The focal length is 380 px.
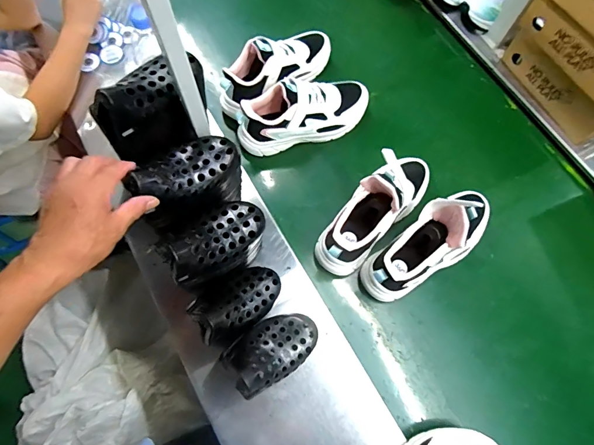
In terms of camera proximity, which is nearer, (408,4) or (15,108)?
(15,108)

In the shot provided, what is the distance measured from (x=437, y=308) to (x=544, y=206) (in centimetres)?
30.5

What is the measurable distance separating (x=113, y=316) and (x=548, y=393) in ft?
3.420

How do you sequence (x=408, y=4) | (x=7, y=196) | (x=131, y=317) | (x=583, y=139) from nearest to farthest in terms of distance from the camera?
(x=583, y=139) < (x=7, y=196) < (x=408, y=4) < (x=131, y=317)

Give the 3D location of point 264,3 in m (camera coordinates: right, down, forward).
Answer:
(-0.087, -0.585, 1.010)

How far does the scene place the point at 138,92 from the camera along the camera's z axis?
475 mm

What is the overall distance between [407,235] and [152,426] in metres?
0.769

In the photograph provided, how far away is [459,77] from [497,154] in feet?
0.681

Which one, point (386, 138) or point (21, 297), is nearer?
point (21, 297)

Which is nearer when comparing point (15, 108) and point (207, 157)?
point (207, 157)

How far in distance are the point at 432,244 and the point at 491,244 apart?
16.7 cm

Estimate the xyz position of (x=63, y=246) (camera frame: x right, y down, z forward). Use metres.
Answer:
(-0.223, 0.023, 0.361)

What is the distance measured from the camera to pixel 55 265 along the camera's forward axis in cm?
35.7

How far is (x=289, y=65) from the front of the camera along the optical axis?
0.721m

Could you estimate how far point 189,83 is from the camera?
440 mm

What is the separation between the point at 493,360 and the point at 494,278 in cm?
13.6

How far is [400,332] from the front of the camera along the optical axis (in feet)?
2.069

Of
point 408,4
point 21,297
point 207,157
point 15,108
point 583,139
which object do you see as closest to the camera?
point 21,297

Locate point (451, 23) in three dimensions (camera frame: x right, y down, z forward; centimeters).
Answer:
(34.6, -44.6, 84.4)

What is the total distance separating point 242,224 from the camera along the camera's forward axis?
1.616 ft

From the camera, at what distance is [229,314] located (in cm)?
48.3

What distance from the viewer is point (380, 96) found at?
31.35 inches

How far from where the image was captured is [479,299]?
2.099ft
